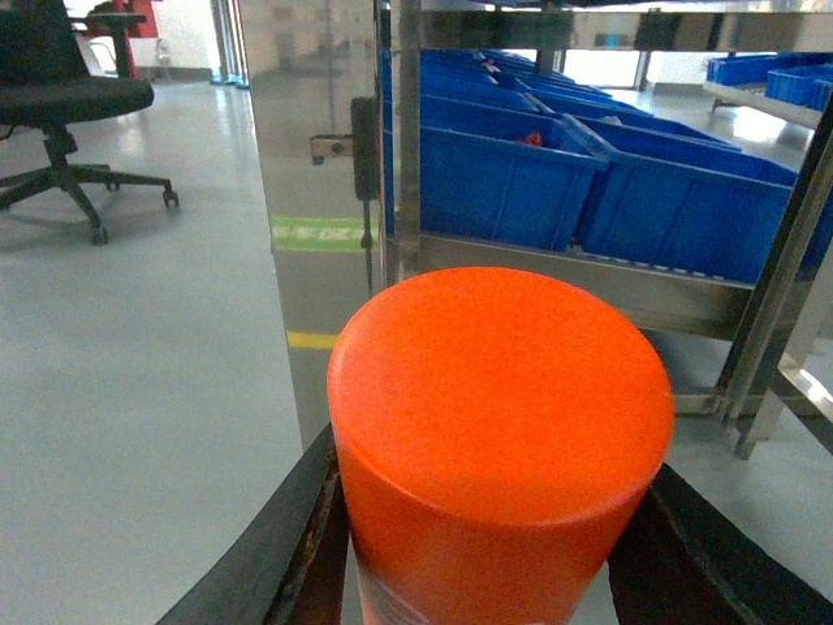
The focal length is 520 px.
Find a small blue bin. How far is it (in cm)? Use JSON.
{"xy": [681, 205], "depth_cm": 83.1}
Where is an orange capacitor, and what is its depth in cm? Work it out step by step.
Location: (501, 406)
Opposite edges: (336, 446), (667, 446)
Apparent size = 667 - 336 = 331 px
True size ≈ 4.1 cm
Depth = focal length · true size / apparent size = 520 · 4.1 / 331 = 6.4 cm
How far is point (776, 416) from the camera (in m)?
0.842
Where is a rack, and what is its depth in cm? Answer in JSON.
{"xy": [771, 318], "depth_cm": 79.1}
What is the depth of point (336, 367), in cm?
6.8
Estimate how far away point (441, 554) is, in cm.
6.3
